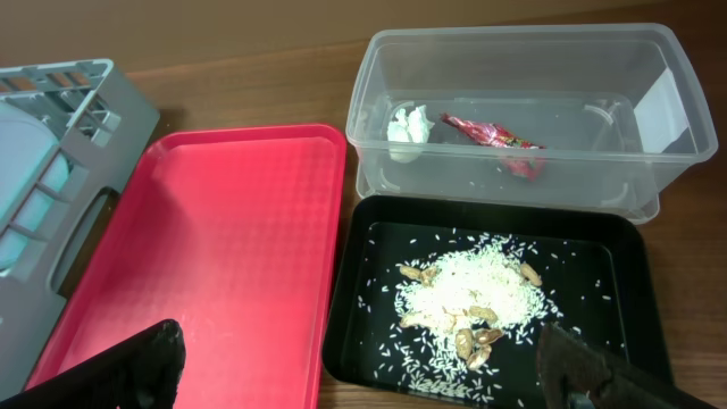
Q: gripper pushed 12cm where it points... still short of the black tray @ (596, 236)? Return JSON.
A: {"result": true}
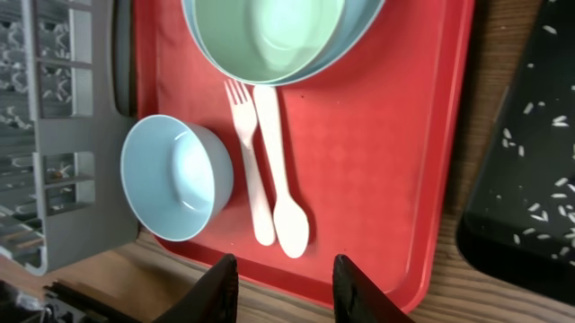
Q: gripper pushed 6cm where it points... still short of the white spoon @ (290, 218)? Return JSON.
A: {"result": true}
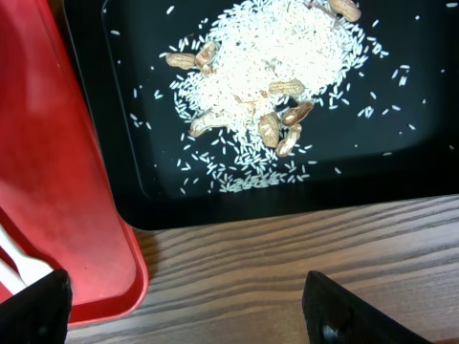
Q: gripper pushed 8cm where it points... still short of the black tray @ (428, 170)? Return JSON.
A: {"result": true}
